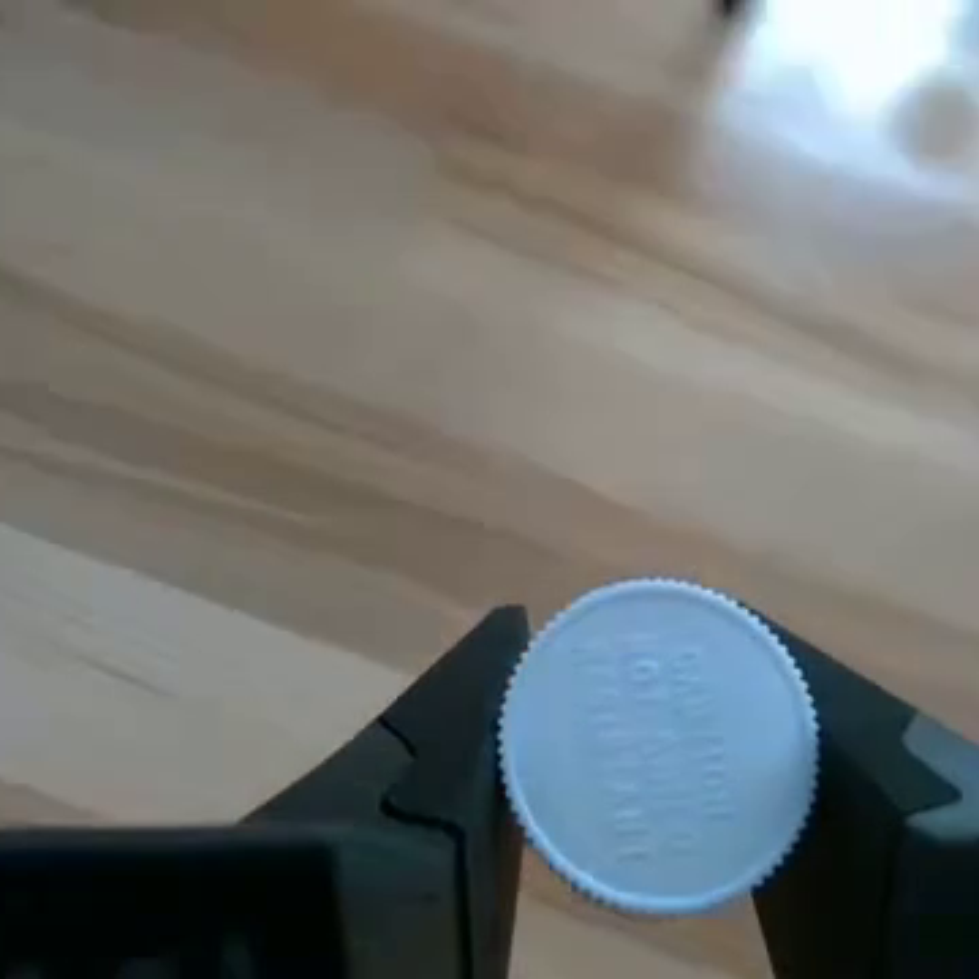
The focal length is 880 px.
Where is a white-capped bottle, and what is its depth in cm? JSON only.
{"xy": [662, 741], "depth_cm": 7.2}
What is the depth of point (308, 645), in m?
0.181
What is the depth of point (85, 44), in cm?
22.8
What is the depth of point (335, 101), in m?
0.231
